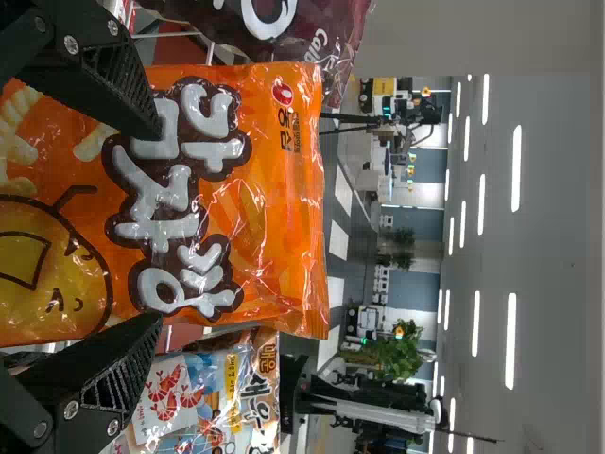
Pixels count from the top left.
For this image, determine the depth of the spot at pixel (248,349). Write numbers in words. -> twenty-two centimetres
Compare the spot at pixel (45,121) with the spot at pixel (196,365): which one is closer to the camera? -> the spot at pixel (45,121)
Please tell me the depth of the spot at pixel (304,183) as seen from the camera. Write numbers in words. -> twenty-one centimetres
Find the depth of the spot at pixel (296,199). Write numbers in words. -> twenty-one centimetres
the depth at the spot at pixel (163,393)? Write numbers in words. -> nineteen centimetres
